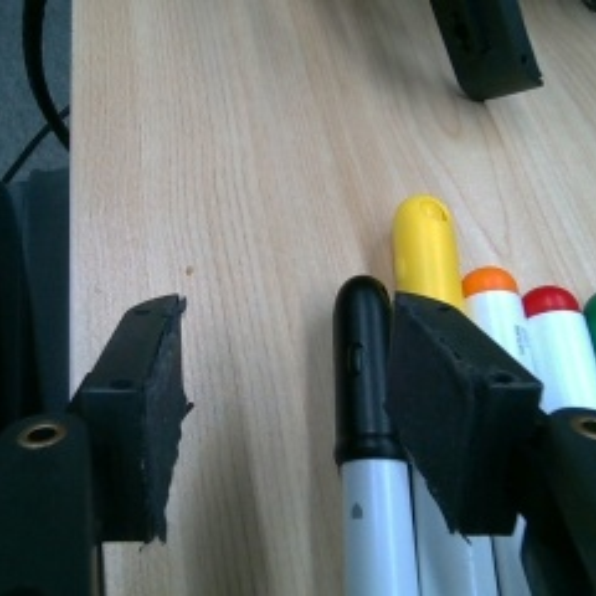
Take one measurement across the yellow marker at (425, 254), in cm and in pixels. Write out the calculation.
Actual size: about 1.7 cm
Opposite edges: (394, 258), (458, 251)
Size in the image = sqrt((458 - 394)^2 + (258 - 251)^2) = 64 px
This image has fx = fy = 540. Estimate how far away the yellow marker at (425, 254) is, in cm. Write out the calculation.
Depth = focal length * actual size / size in the image = 540 * 1.7 / 64 = 14.3 cm
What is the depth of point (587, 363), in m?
0.127
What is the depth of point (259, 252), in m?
0.155
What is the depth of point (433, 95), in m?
0.188
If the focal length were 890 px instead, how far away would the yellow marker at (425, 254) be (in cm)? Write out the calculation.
Depth = focal length * actual size / size in the image = 890 * 1.7 / 64 = 23.6 cm
